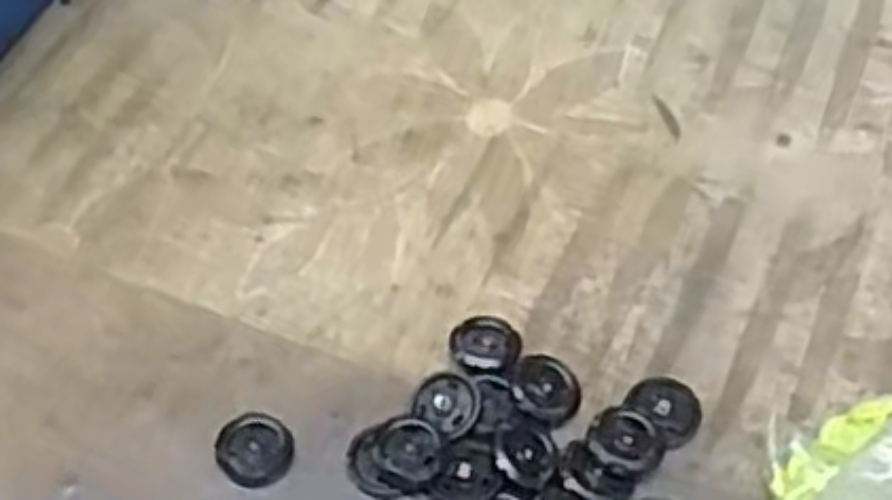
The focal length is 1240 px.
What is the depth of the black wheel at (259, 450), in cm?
33.1
